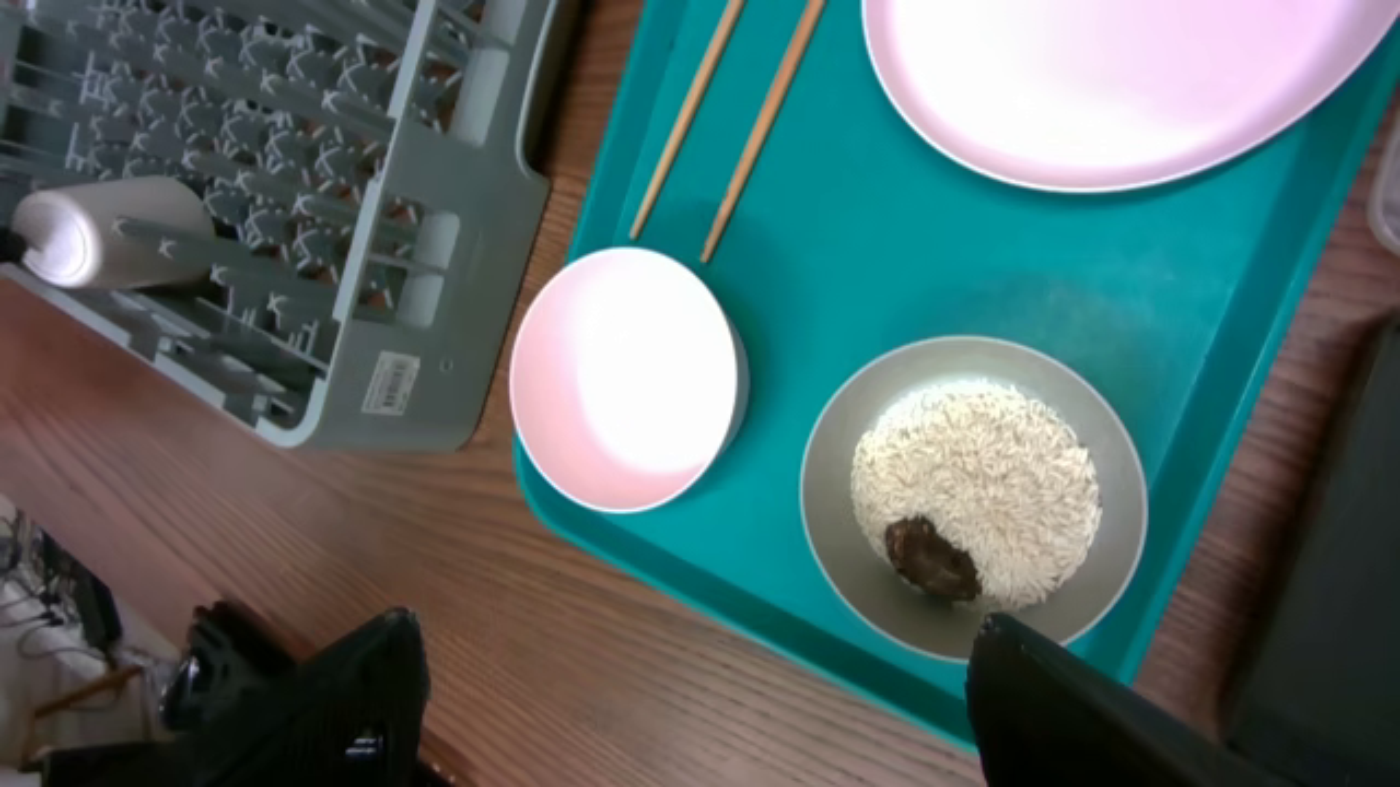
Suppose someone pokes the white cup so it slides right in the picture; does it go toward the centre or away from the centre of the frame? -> Toward the centre
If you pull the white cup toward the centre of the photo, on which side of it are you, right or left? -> Right
